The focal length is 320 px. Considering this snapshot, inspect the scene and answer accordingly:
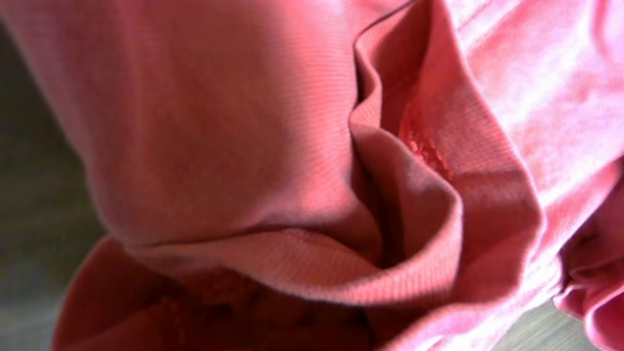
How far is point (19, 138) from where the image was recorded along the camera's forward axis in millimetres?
78

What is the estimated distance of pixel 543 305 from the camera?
0.198m
